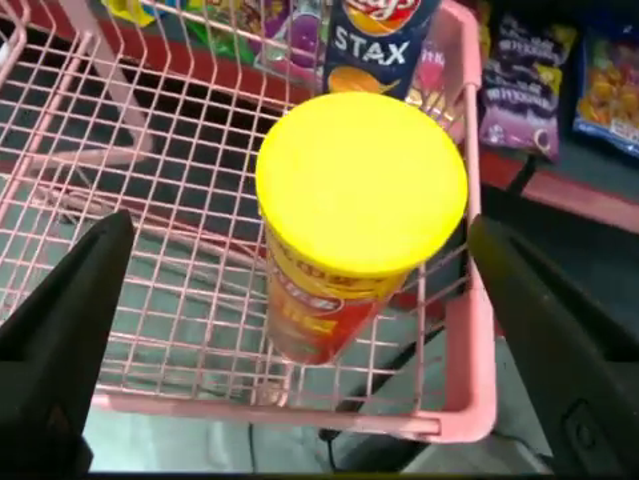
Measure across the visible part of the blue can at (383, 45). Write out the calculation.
Actual size ≈ 6.2 cm
Opposite edges: (327, 39), (421, 50)
Apparent size = sqrt((421 - 327)^2 + (50 - 39)^2) = 95 px
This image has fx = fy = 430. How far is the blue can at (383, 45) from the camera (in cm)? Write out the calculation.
Depth = focal length * actual size / apparent size = 430 * 6.2 / 95 = 28.1 cm
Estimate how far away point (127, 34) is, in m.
0.544
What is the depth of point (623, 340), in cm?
8.4
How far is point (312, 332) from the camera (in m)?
0.219
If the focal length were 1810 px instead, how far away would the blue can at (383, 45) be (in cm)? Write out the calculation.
Depth = focal length * actual size / apparent size = 1810 * 6.2 / 95 = 118.1 cm
